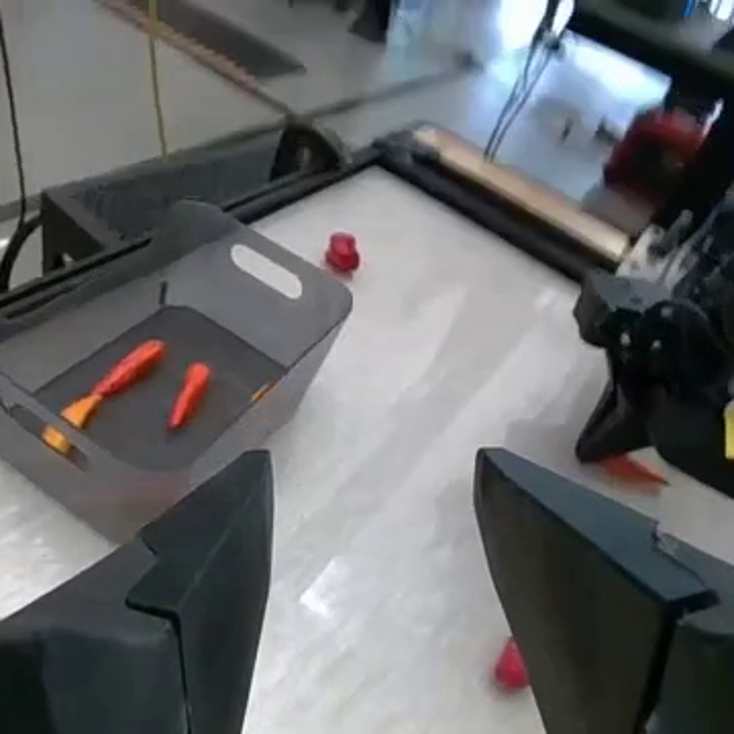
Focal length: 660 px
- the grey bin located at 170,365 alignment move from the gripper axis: left by 10.3 cm / down by 8.8 cm
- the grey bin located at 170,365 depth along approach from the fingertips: 31.4 cm
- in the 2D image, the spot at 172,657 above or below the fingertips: below
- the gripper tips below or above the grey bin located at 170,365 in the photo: below
